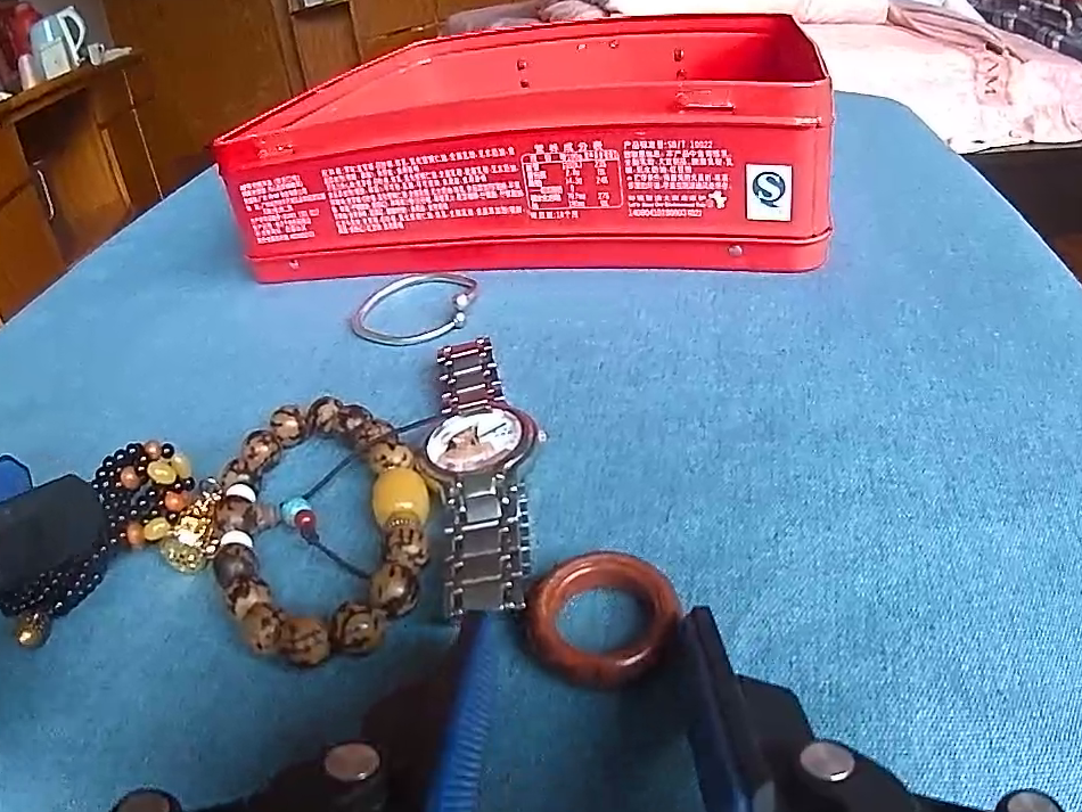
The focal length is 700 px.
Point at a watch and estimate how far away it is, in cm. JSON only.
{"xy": [480, 449], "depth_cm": 16.8}
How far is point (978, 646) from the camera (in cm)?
11.9
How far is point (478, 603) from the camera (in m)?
0.133
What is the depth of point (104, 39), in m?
2.608
